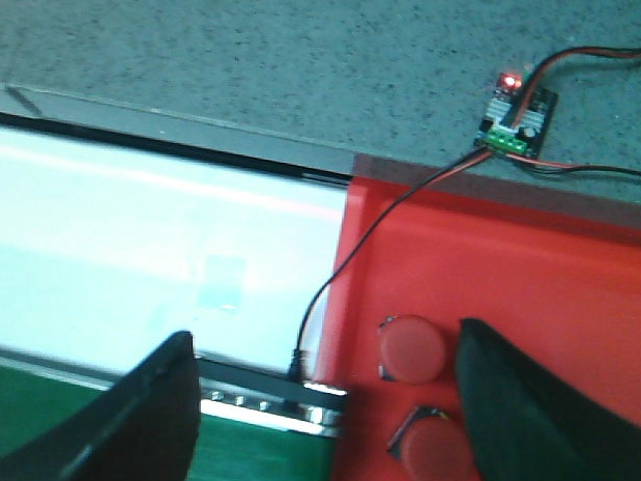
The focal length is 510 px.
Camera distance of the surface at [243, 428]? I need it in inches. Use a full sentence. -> In camera coordinates, the surface at [243, 428] has a depth of 11.0 in.
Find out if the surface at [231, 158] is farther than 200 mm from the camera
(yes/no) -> yes
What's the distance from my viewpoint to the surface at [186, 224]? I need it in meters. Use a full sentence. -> In camera coordinates, the surface at [186, 224] has a depth of 0.384 m.
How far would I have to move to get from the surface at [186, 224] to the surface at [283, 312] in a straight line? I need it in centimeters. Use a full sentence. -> Measured in 3D, the distance from the surface at [186, 224] to the surface at [283, 312] is 9.9 cm.
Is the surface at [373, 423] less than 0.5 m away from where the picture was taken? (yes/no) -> yes
